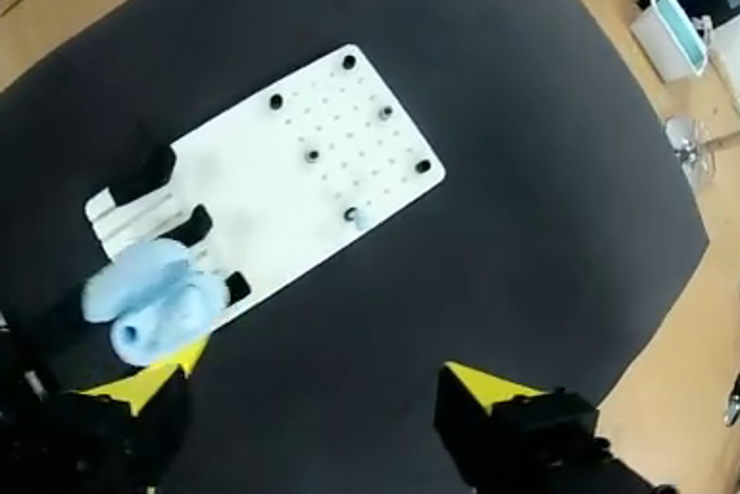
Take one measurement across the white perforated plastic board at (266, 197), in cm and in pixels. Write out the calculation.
True span ≈ 15.6 cm
Endpoints: (216, 118), (311, 267)
Span in pixels = √((311 - 216)² + (267 - 118)²) = 177 px
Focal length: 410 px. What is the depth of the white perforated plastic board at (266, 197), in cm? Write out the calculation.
Distance from the camera = focal length × true span / span in pixels = 410 × 15.6 / 177 = 36.1 cm
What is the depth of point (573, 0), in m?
0.42
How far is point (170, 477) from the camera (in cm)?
31.0
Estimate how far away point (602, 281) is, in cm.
37.9
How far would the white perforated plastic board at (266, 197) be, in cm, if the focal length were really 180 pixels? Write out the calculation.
Distance from the camera = focal length × true span / span in pixels = 180 × 15.6 / 177 = 15.9 cm
